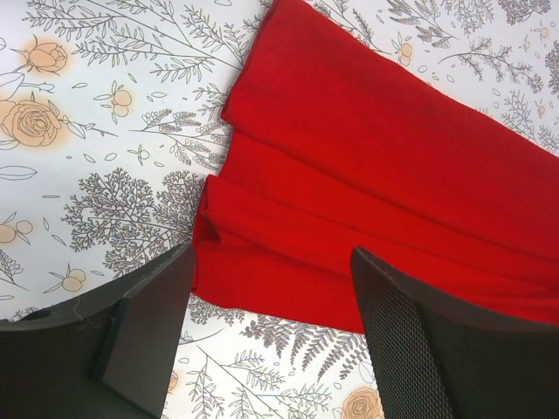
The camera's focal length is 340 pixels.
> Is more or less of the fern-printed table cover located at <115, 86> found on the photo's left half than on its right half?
more
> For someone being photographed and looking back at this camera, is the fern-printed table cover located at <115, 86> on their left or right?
right
